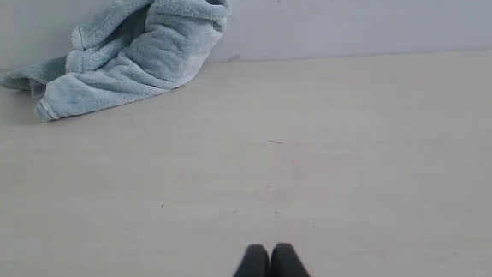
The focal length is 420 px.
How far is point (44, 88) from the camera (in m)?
0.689
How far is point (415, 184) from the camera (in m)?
0.389
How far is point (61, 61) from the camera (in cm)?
67.7
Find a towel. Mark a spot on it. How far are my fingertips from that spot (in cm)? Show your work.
Where the fingertips would meet: pixel (270, 274), depth ≈ 12.0 cm
Towel: pixel (129, 51), depth ≈ 63.4 cm
Ahead = object depth − fingertip depth = 63.4 − 12.0 = 51.4 cm
Right of the fingertips ≈ -21.3 cm
Down from the fingertips ≈ -19.6 cm
Total distance = √(ahead² + right² + down²) = √(51.4² + (-21.3)² + (-19.6)²) = 59.0 cm
